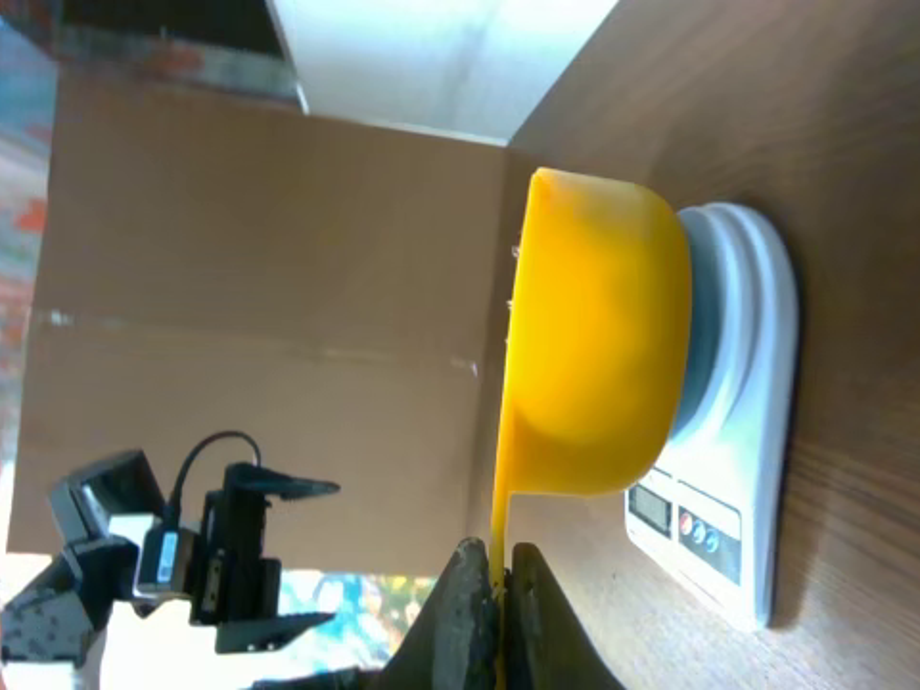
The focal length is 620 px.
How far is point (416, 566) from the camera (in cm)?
117.3
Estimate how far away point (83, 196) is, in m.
1.022
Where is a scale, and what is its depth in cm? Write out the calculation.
Position in the image: (706, 499)
Opposite edges: (694, 592), (731, 205)
Apparent size = √((731 − 694)² + (592 − 205)²) = 389 px
Physical size ≈ 21.7 cm
Distance = focal length × physical size ÷ apparent size = 620 × 21.7 ÷ 389 = 34.6 cm
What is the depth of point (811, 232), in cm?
30.9
